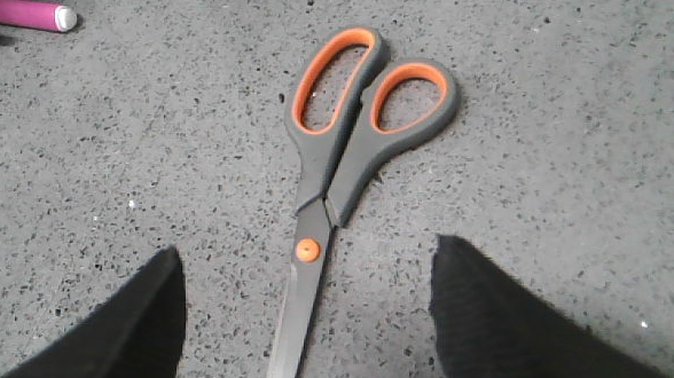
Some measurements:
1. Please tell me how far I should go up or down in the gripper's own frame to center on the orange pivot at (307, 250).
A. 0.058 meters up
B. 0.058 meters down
B. 0.058 meters down
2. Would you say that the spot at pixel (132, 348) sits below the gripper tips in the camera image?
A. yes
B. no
A. yes
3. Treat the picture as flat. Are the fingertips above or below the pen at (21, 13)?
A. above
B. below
B. below
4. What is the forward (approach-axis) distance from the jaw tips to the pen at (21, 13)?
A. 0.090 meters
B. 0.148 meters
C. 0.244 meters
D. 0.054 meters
C. 0.244 meters
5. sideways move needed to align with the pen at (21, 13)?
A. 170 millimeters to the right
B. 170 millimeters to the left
B. 170 millimeters to the left
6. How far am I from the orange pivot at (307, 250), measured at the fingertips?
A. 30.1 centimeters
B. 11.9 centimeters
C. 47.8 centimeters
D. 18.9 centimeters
B. 11.9 centimeters
